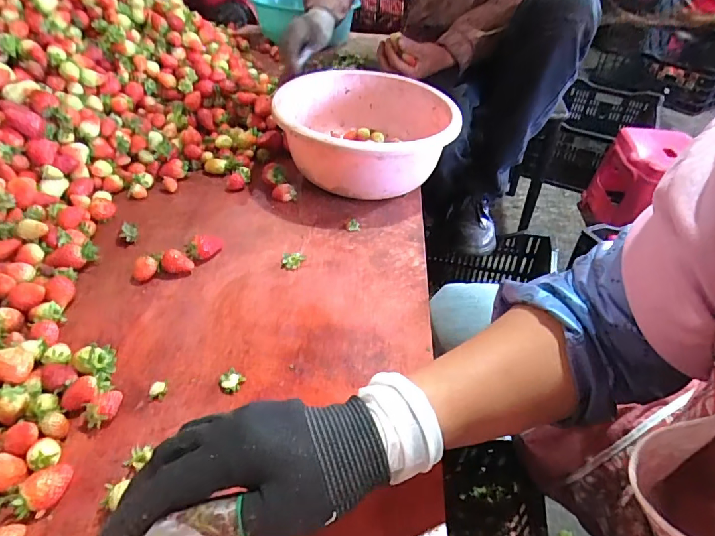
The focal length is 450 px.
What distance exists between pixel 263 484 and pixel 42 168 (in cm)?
52.0

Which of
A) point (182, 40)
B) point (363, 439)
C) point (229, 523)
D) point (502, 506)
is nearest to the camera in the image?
point (229, 523)

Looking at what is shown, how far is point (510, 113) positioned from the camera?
935 millimetres

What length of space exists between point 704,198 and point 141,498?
32.2 cm

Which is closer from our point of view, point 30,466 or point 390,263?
point 30,466

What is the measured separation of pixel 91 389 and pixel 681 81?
2624 mm

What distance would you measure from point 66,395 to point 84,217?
25.8 centimetres

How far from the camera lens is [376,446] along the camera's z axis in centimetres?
25.1

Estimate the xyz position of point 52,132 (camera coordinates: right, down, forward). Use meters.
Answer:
(-0.379, -0.169, 0.579)

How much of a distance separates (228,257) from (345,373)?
8.49 inches

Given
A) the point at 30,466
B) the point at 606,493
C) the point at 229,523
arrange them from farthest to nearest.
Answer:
the point at 606,493
the point at 30,466
the point at 229,523

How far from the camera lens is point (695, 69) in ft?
6.788

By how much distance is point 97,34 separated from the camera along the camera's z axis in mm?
668

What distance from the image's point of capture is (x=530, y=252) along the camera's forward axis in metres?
1.003

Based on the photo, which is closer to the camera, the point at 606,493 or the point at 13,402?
the point at 13,402

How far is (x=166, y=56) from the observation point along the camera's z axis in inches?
28.16

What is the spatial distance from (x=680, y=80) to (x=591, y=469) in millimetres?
2368

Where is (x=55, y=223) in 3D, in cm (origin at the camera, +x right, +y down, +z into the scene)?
(-33.7, -4.9, 51.9)

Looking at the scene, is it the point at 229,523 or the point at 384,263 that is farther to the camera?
the point at 384,263

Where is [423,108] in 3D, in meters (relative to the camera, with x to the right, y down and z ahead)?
(0.107, -0.255, 0.718)

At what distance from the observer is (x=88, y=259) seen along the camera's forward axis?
0.504 m

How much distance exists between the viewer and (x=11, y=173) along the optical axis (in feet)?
1.797

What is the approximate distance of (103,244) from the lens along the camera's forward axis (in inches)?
21.38
